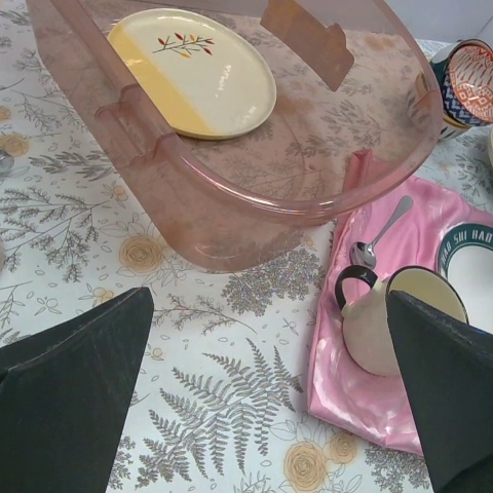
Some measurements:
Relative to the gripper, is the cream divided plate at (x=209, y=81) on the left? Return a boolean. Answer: true
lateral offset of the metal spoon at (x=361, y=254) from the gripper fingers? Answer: right 9.8 centimeters
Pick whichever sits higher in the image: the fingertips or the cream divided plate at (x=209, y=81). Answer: the cream divided plate at (x=209, y=81)
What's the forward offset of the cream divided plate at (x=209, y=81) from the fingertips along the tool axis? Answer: around 39.0 centimeters
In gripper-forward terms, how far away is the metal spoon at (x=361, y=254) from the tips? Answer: around 20.1 centimeters
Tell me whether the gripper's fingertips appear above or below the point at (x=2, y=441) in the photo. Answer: above
